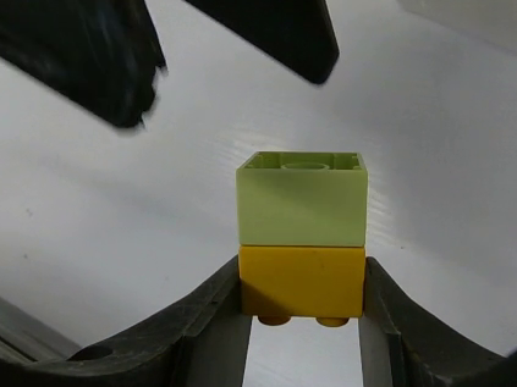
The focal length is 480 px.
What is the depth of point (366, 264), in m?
0.132
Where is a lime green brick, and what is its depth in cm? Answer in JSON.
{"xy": [302, 199], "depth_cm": 11.5}
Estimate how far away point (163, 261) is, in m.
0.388
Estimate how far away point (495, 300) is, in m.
0.303
